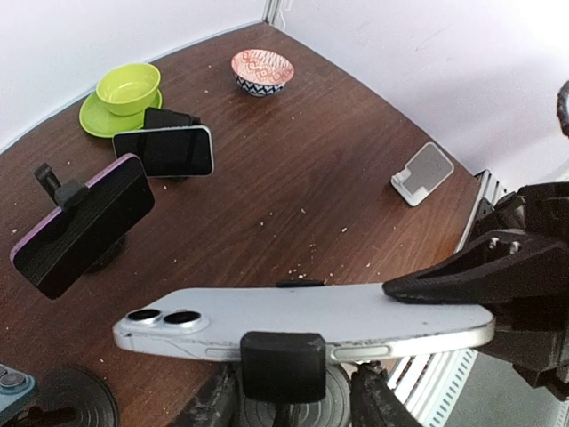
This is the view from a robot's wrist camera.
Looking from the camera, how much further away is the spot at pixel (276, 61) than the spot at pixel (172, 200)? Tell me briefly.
Roughly 5.3 inches.
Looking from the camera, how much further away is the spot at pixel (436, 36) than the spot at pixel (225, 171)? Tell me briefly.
Roughly 3.1 inches.
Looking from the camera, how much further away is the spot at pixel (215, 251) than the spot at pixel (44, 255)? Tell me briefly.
Roughly 7.8 inches.
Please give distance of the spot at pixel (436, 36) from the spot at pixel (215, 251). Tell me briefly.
About 24.9 inches apart.
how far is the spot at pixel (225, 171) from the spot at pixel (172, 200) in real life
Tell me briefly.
About 3.7 inches, straight-line.
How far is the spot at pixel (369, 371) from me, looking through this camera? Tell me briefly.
It's roughly 3.2 inches from the lens.
